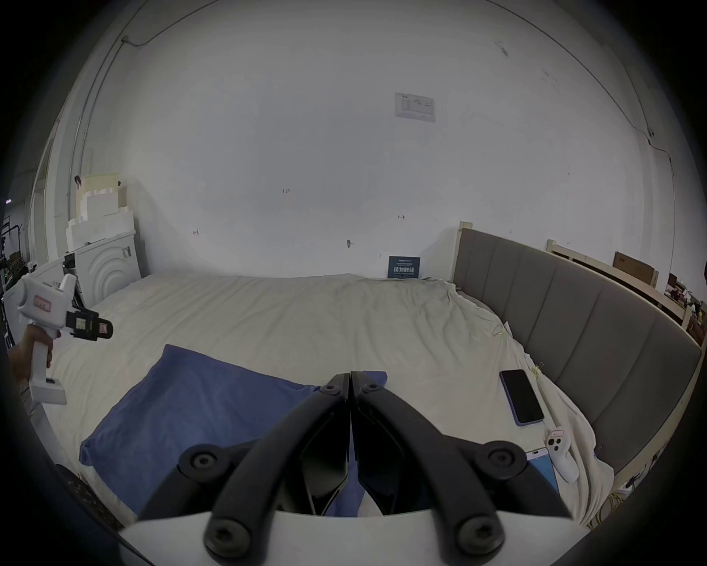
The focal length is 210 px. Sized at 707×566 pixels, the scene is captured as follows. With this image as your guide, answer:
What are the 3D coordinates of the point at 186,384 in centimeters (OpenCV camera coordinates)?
(-39.6, 23.7, 35.1)

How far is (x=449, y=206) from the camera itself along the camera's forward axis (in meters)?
1.021

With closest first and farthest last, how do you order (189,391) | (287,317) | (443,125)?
1. (189,391)
2. (287,317)
3. (443,125)

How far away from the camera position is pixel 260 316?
0.675 m

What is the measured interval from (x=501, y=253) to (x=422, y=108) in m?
0.873

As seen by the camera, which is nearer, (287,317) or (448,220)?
(287,317)

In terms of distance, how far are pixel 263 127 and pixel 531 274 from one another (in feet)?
4.472

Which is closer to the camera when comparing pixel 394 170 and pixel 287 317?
pixel 287 317

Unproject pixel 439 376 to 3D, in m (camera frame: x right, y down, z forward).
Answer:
(0.202, 0.219, 0.439)

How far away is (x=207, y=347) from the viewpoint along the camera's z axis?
1.592ft

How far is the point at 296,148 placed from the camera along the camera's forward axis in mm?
916

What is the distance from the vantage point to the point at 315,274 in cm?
115.4

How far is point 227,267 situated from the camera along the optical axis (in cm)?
113.7

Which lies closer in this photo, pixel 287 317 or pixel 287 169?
pixel 287 317

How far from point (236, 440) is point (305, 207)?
3.357 feet

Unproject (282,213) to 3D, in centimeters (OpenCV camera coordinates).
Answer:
(-38.4, -37.3, 103.9)

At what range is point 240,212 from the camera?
1.029m

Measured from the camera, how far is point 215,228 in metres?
1.053

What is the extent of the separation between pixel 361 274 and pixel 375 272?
0.079 metres

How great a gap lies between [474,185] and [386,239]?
61.0 centimetres

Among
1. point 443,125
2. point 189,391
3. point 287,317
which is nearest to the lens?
point 189,391

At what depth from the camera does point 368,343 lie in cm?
56.3

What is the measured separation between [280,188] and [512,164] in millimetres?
1386
